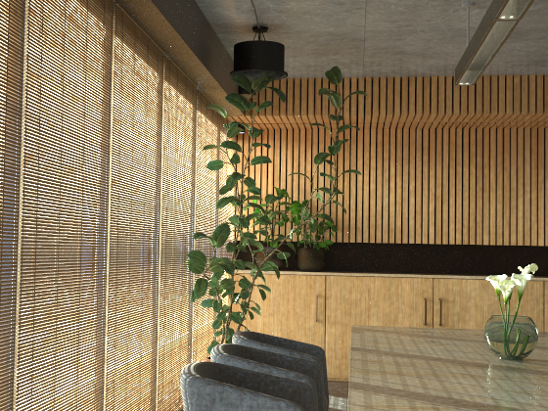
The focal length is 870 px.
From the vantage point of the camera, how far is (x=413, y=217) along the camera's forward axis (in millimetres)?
10904

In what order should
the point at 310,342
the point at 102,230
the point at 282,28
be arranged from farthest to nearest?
the point at 310,342, the point at 282,28, the point at 102,230

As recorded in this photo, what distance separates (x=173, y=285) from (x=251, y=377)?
9.46 ft

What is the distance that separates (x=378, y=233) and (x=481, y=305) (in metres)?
1.54

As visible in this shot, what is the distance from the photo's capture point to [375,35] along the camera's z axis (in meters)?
8.02

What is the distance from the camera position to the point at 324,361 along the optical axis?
6.34 metres

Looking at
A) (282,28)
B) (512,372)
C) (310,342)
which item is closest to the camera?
(512,372)

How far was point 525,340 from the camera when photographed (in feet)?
16.2

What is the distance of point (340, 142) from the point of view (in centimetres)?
846

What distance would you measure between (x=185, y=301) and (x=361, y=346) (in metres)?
2.76

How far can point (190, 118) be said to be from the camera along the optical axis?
801cm

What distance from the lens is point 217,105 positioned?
8.44m

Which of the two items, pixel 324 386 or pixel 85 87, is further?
pixel 324 386

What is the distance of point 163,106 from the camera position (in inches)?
271

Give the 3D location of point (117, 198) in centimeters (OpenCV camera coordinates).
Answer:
(-101, -5, 556)

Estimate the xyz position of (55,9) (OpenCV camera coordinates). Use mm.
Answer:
(-1112, -999, 4344)

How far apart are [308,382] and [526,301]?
5963mm

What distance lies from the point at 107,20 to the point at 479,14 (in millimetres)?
3407

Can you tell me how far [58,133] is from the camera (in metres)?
4.41

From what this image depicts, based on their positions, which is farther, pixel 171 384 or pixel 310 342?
pixel 310 342

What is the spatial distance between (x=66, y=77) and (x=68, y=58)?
0.12m

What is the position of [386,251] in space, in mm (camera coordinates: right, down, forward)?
(1405, 574, 11108)

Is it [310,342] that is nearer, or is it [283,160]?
[310,342]
